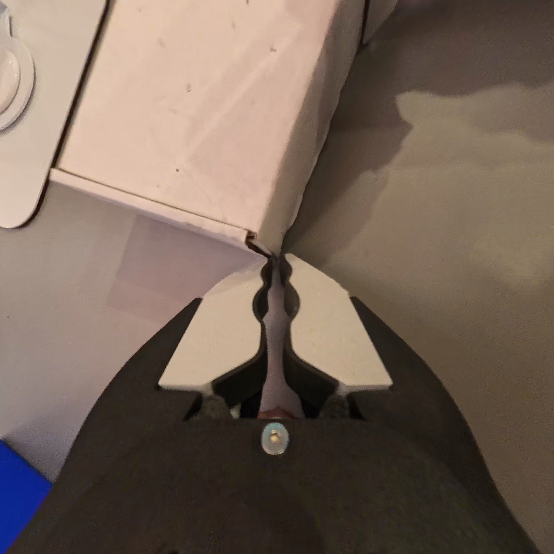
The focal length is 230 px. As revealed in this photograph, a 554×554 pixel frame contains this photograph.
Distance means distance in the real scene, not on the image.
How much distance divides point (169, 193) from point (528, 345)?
7.33 inches

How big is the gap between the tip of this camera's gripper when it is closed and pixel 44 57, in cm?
27.1

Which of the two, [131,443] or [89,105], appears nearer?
[131,443]

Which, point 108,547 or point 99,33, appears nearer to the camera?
point 108,547

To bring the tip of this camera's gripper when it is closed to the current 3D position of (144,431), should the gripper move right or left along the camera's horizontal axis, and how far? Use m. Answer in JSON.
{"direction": "left", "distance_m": 0.031}

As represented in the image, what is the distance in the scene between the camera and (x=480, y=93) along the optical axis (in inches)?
5.02

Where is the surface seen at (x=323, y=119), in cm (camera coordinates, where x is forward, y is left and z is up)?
(12.5, -2.5, 8.4)

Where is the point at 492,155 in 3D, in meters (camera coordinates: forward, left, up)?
(0.125, -0.116, 0.065)

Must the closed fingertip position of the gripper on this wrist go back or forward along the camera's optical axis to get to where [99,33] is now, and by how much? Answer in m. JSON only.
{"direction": "forward", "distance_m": 0.049}

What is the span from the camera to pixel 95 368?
174 mm

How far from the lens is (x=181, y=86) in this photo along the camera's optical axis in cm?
9.9

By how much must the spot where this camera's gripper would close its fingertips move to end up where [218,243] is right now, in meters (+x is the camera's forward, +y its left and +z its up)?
(0.016, 0.040, 0.013)

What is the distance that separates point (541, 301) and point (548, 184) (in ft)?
0.196

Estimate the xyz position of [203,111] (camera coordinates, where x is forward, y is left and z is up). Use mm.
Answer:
(97, 31, 69)

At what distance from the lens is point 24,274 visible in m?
0.196

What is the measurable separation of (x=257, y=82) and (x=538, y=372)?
7.38 inches

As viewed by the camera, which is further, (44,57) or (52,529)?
(44,57)

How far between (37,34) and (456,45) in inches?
12.84

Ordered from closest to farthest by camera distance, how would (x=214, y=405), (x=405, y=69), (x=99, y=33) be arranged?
(x=214, y=405) → (x=405, y=69) → (x=99, y=33)

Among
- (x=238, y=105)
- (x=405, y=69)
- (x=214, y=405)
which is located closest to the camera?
(x=214, y=405)

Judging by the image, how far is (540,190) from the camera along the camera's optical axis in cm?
11.9

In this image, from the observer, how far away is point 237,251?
155mm

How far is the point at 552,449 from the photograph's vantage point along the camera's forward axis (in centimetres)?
11.2

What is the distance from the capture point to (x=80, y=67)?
190 millimetres

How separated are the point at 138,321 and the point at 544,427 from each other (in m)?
0.241

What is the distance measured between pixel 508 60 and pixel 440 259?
0.112 meters

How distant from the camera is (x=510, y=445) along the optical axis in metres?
0.116
